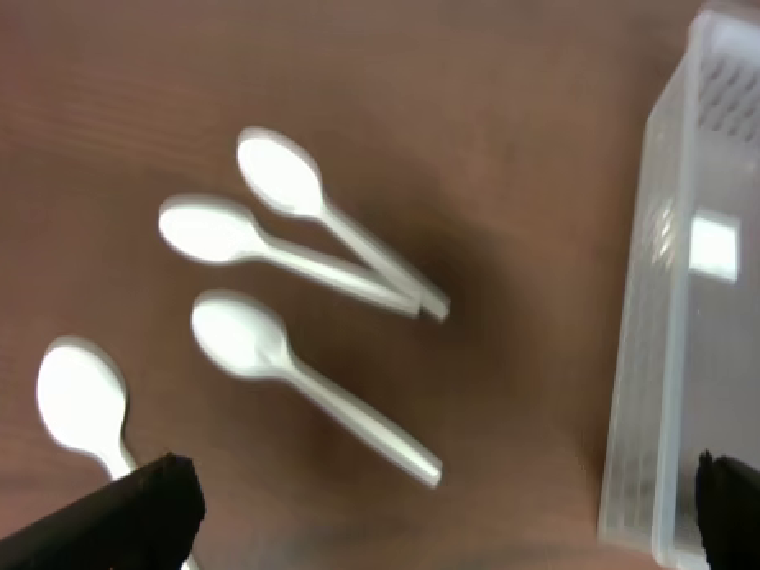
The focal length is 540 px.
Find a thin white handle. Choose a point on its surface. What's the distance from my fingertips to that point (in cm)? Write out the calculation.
Where the fingertips would meet: at (437, 485), depth ~ 9.5 cm
Thin white handle: at (357, 416), depth ~ 29.5 cm
Ahead = object depth - fingertip depth = 29.5 - 9.5 = 20.0 cm
Right of the fingertips ~ -4.7 cm
Down from the fingertips ~ 3.2 cm
Total distance = sqrt(ahead**2 + right**2 + down**2) = sqrt(20.0**2 + (-4.7)**2 + 3.2**2) = 20.8 cm
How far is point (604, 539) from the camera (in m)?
0.290
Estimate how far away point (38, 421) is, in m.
0.270
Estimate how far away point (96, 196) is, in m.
0.325
